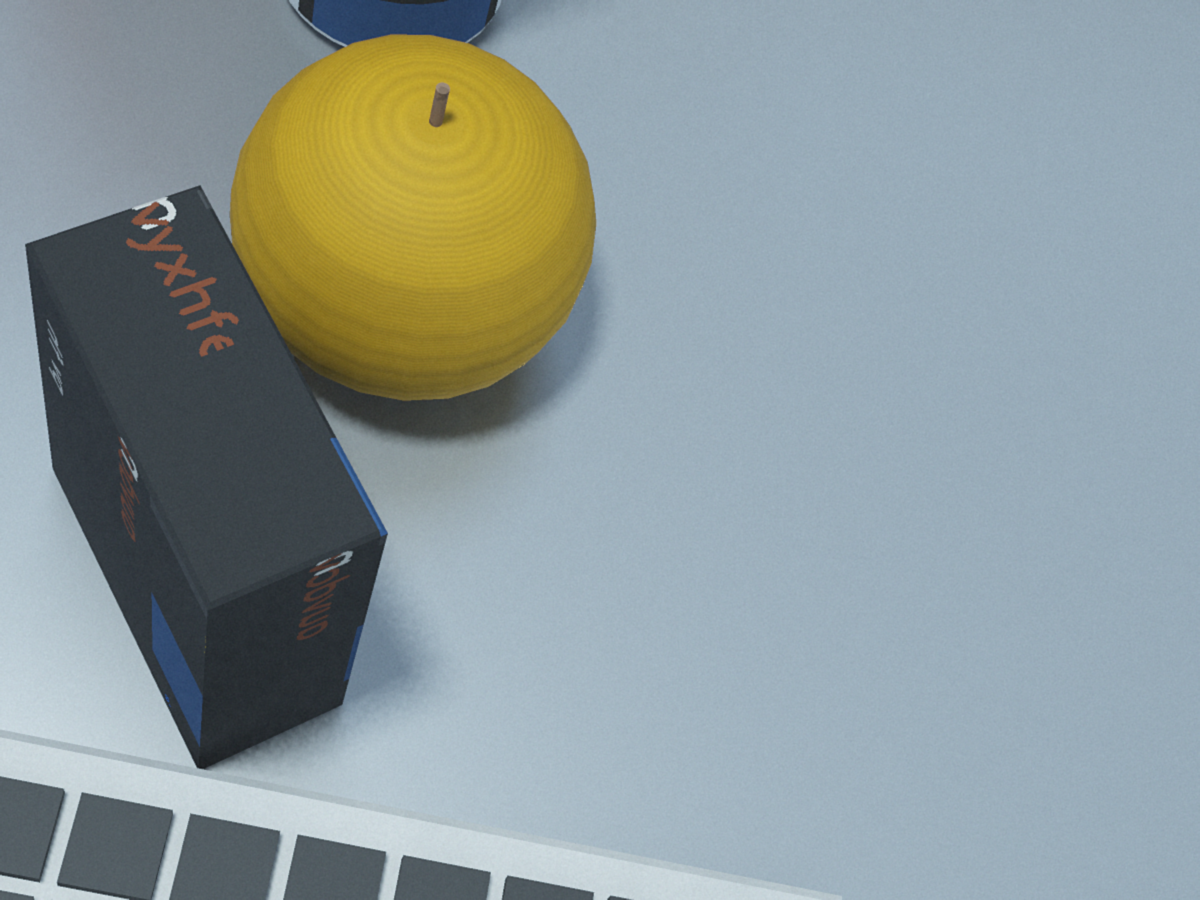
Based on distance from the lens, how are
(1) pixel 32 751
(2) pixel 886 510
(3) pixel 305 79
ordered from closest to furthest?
(1) pixel 32 751 → (3) pixel 305 79 → (2) pixel 886 510

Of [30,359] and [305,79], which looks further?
[30,359]

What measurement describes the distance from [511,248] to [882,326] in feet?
0.371

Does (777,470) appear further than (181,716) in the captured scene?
Yes

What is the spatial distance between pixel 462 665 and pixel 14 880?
93mm

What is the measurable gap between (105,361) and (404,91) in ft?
0.287

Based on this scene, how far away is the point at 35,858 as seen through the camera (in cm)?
32.2

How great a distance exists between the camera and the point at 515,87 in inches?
14.09

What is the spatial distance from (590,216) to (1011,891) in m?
0.157

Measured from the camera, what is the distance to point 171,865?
32.9 centimetres

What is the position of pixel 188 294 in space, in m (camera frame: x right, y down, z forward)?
(-0.065, -0.025, 0.298)

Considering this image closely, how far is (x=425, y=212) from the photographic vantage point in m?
0.340

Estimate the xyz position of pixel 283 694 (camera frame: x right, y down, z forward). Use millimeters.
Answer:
(-56, 43, 335)

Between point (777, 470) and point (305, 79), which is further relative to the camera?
point (777, 470)

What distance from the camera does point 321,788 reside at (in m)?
0.354

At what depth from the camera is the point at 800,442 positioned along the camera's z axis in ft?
1.340

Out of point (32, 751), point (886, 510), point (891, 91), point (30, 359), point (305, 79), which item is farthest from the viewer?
point (891, 91)

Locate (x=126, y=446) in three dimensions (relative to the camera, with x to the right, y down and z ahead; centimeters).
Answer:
(-7.2, -0.1, 28.5)

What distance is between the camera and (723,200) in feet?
1.418

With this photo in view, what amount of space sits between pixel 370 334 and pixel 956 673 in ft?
0.465

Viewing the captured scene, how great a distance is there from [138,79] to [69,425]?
0.380 ft

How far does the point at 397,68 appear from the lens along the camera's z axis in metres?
0.350

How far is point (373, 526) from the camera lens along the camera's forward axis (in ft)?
0.941
